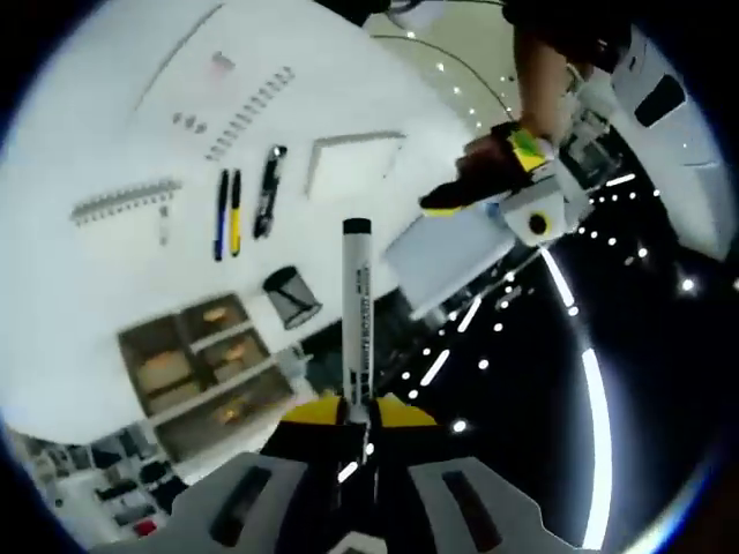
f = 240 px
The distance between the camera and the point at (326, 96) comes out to 0.178m.
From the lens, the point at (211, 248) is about 0.260m away.
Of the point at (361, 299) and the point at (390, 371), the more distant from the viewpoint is the point at (390, 371).
